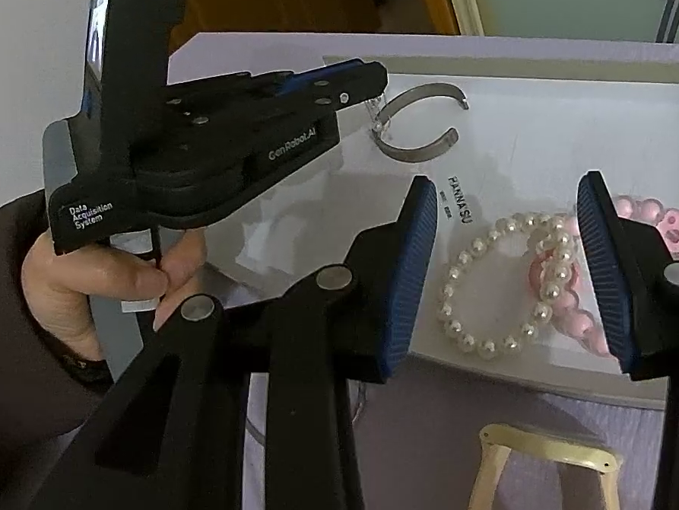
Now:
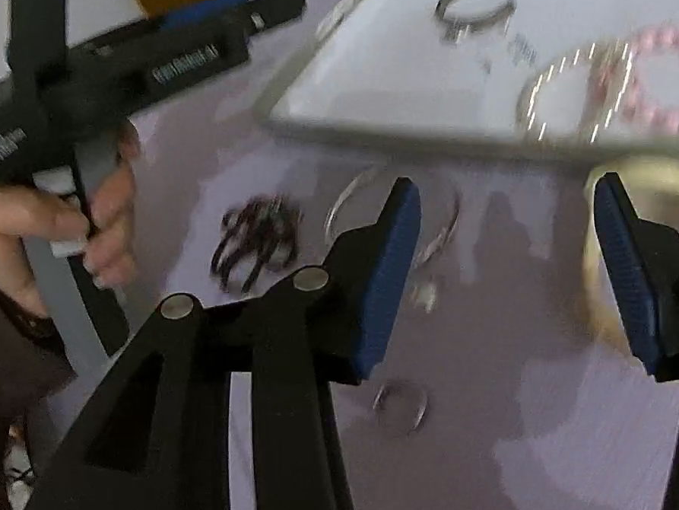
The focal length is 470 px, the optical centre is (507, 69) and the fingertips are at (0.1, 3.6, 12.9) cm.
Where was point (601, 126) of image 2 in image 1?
[528, 329]
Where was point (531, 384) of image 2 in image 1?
out of view
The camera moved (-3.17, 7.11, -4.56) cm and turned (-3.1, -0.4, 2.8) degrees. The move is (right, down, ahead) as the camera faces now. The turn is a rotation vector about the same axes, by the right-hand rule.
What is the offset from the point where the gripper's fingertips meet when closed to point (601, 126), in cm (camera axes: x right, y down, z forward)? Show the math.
Same point in image 1: (528, 329)
Lens distortion: too large to triangulate
Depth ≈ 22.6 cm
Right of the camera = (x − centre x) × depth ÷ focal length = (601 − 507) × 22.6 ÷ 470 = 4.5 cm
Down from the camera = (y − centre y) × depth ÷ focal length = (126 − 69) × 22.6 ÷ 470 = 2.7 cm
From the fingertips = (right, down, depth) − fingertips = (4.5, 2.7, 22.6) − (0.1, 3.6, 12.9) = (4.4, -0.9, 9.7) cm
Would the fingertips close on that exact spot? no
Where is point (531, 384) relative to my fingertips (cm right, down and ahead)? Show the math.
Same point in image 1: out of view, so can't triangulate
Depth ≈ 14.4 cm
Right of the camera ≈ 0.9 cm
Down from the camera ≈ 11.6 cm
From the fingertips = (right, down, depth) − fingertips = (0.9, 11.6, 14.4) − (0.1, 3.6, 12.9) = (0.8, 8.0, 1.5) cm
Would the fingertips close on that exact spot? no
